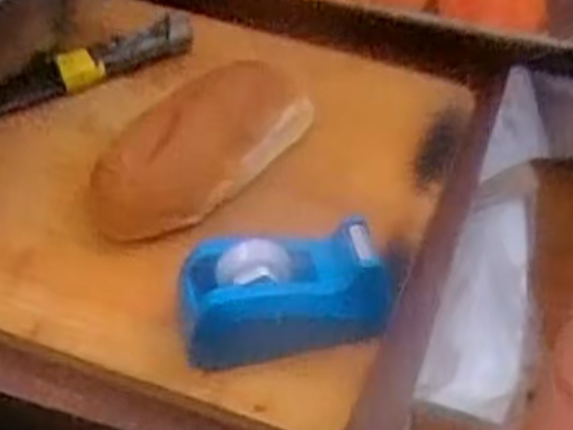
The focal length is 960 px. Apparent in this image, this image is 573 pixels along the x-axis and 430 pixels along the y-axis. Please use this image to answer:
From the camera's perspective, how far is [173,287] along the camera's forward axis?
54.2 cm

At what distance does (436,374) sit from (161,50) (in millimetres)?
445

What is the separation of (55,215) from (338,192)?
0.644 feet

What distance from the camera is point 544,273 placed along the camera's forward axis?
1.144 metres

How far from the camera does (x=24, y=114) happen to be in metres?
0.630

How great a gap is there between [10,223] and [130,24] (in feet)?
0.540

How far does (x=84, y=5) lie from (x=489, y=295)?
706mm

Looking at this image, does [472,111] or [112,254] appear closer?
[112,254]

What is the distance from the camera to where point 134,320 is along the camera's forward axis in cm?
54.5

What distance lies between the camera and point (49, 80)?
0.643 metres

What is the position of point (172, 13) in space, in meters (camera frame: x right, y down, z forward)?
(-0.078, -0.137, 0.670)

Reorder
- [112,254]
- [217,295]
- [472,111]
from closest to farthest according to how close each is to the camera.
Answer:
[217,295]
[112,254]
[472,111]

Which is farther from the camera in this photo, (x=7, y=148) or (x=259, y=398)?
(x=7, y=148)

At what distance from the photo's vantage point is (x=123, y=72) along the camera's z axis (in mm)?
666

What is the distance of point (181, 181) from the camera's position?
588 mm

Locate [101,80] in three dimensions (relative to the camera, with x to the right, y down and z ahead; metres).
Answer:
(-0.127, -0.092, 0.667)

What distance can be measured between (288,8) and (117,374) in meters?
0.335

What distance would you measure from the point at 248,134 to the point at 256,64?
0.053 metres

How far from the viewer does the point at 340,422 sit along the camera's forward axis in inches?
20.55

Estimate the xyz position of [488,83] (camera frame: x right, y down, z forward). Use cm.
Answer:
(14.6, -9.4, 70.6)

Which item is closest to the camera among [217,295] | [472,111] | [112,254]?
[217,295]

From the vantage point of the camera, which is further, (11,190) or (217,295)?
(11,190)

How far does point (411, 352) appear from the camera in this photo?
560 millimetres
